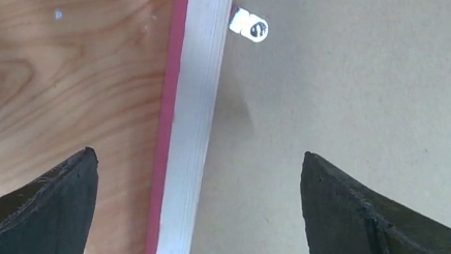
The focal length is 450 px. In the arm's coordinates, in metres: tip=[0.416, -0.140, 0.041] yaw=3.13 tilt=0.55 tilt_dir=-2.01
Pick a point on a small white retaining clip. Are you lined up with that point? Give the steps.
Small white retaining clip: pixel (249, 26)
Spot straight below the gripper: (183, 133)
Error right in the picture ≈ 0.025 m
Error up in the picture ≈ 0.038 m
Picture right, in the arm's axes = (cos(yaw), sin(yaw)) = (cos(3.13), sin(3.13)) = (-1.000, 0.012)
Picture up, in the arm's axes = (-sin(yaw), cos(yaw)) = (-0.012, -1.000)
Move = error right × picture right + error up × picture up = 0.025 × (-1.000, 0.012) + 0.038 × (-0.012, -1.000) = (-0.025, -0.038) m
Target = tip + move = (0.416, -0.140) + (-0.025, -0.038) = (0.391, -0.178) m
Length of the move = √((-0.025)² + (-0.038)²) = 0.045 m
Lined up (within 0.02 m)? 0.045 ≥ 0.02, so no
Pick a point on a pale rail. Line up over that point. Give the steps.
Pale rail: pixel (200, 93)
Spot straight below the gripper: (183, 133)
Error right in the picture ≈ 0.006 m
Error up in the picture ≈ 0.015 m
Picture right, in the arm's axes = (cos(yaw), sin(yaw)) = (cos(3.13), sin(3.13)) = (-1.000, 0.012)
Picture up, in the arm's axes = (-sin(yaw), cos(yaw)) = (-0.012, -1.000)
Move = error right × picture right + error up × picture up = 0.006 × (-1.000, 0.012) + 0.015 × (-0.012, -1.000) = (-0.006, -0.015) m
Target = tip + move = (0.416, -0.140) + (-0.006, -0.015) = (0.410, -0.155) m
Length of the move = √((-0.006)² + (-0.015)²) = 0.016 m
Lined up to begin with (within 0.02 m)? 0.016 < 0.02, so yes
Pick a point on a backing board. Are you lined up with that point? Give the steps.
Backing board: pixel (427, 62)
Spot straight below the gripper: (183, 133)
Error right in the picture ≈ 0.109 m
Error up in the picture ≈ 0.019 m
Picture right, in the arm's axes = (cos(yaw), sin(yaw)) = (cos(3.13), sin(3.13)) = (-1.000, 0.012)
Picture up, in the arm's axes = (-sin(yaw), cos(yaw)) = (-0.012, -1.000)
Move = error right × picture right + error up × picture up = 0.109 × (-1.000, 0.012) + 0.019 × (-0.012, -1.000) = (-0.109, -0.018) m
Target = tip + move = (0.416, -0.140) + (-0.109, -0.018) = (0.307, -0.158) m
Length of the move = √((-0.109)² + (-0.018)²) = 0.110 m
Lined up (within 0.02 m)? 0.110 ≥ 0.02, so no
